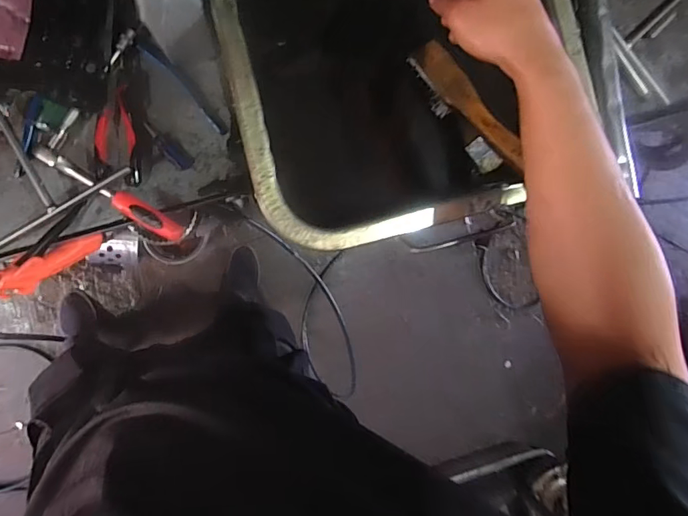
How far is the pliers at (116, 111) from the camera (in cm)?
53.7
